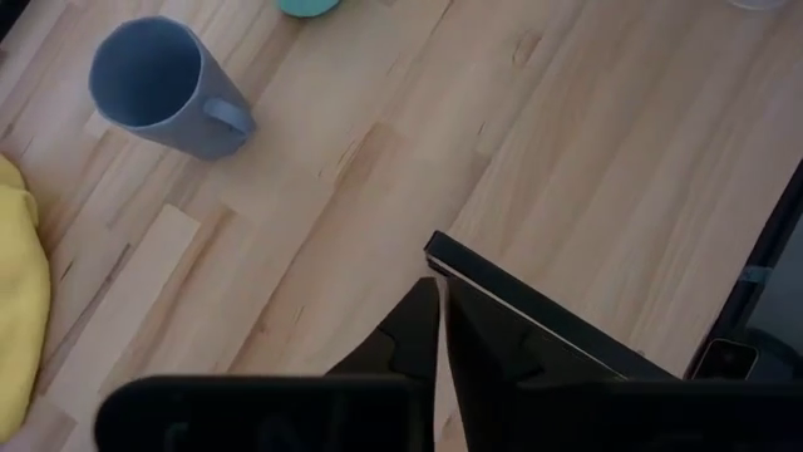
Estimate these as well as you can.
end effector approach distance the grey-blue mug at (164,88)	27.5 cm
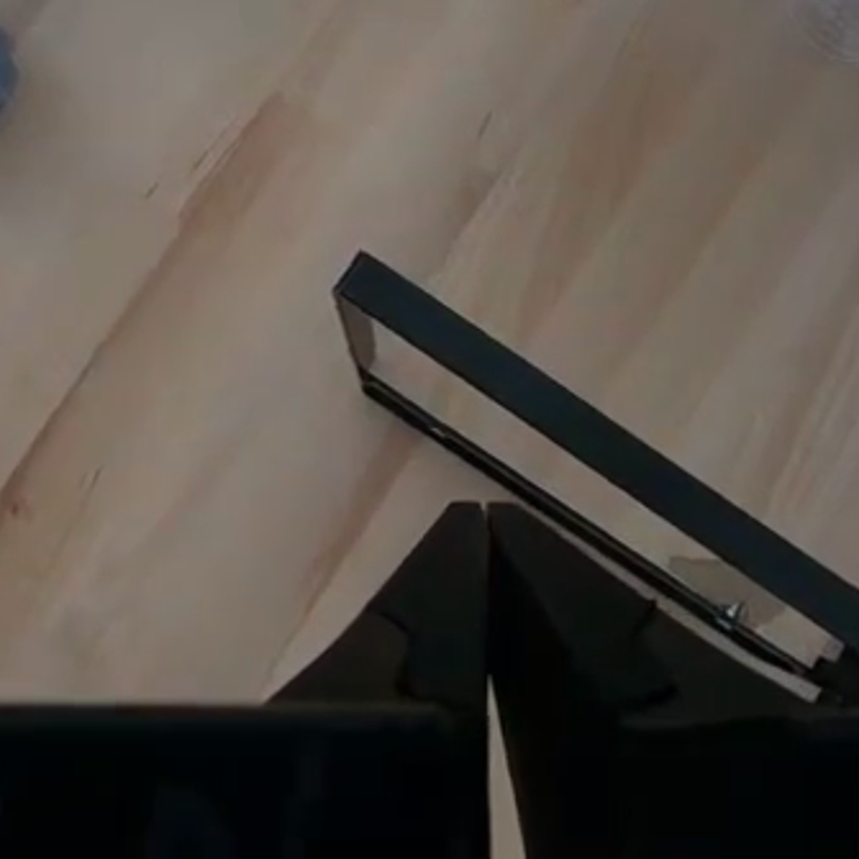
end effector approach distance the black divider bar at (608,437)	6.3 cm
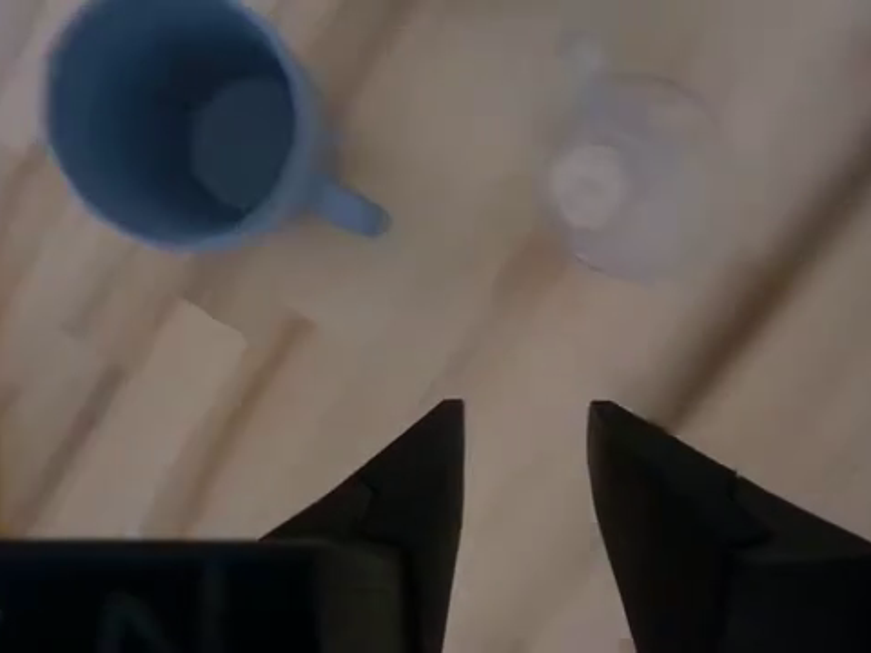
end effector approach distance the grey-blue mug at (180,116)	18.2 cm
